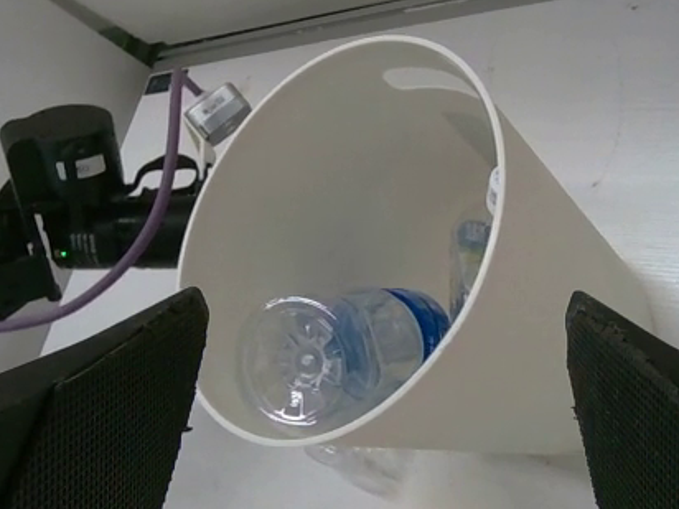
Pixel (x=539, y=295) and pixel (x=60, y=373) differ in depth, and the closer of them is pixel (x=60, y=373).
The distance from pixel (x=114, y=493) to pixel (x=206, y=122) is 408 mm.
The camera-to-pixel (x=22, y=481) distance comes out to 86 mm.
